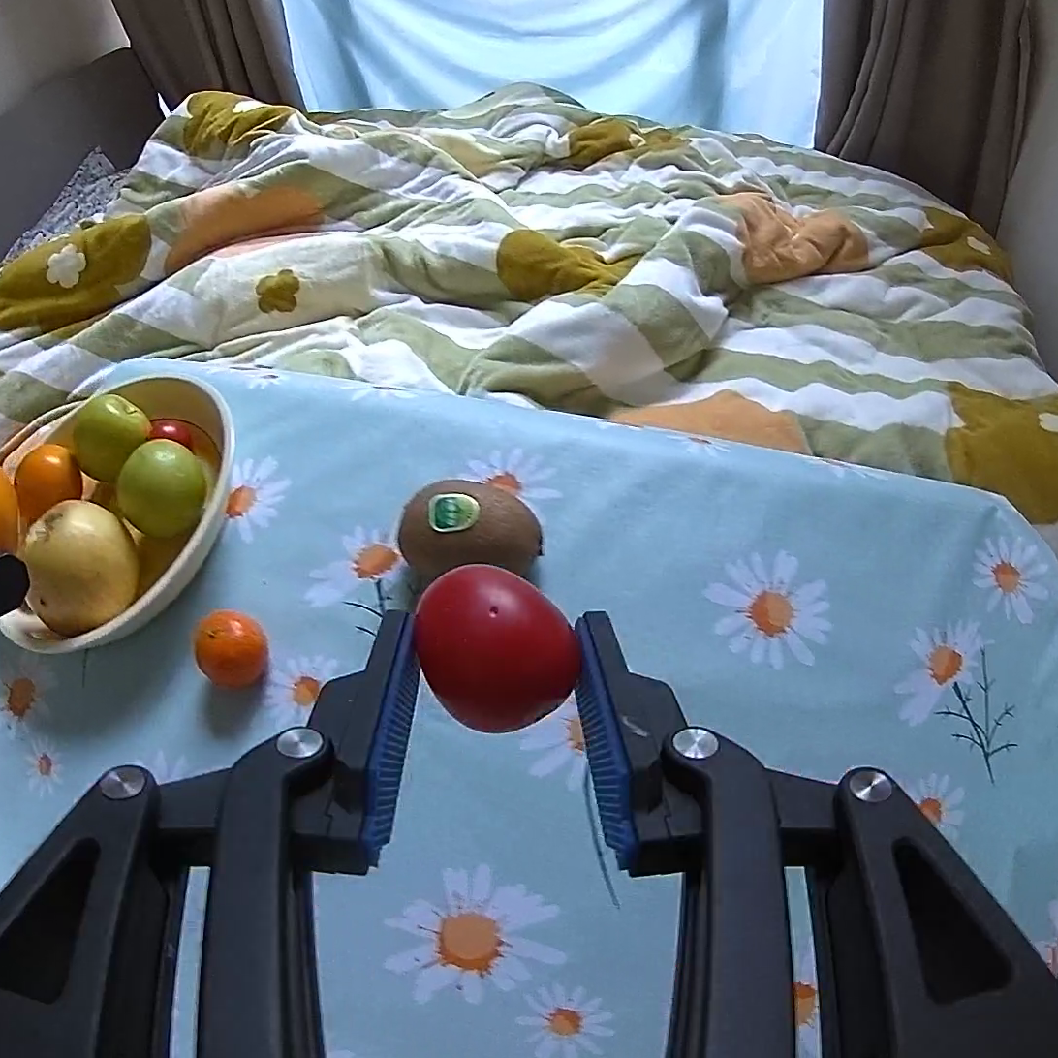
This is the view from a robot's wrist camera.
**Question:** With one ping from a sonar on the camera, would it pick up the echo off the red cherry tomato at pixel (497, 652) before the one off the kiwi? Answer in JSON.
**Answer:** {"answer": "yes"}

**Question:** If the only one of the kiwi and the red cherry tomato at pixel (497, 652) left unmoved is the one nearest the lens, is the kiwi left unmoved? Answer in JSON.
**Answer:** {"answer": "no"}

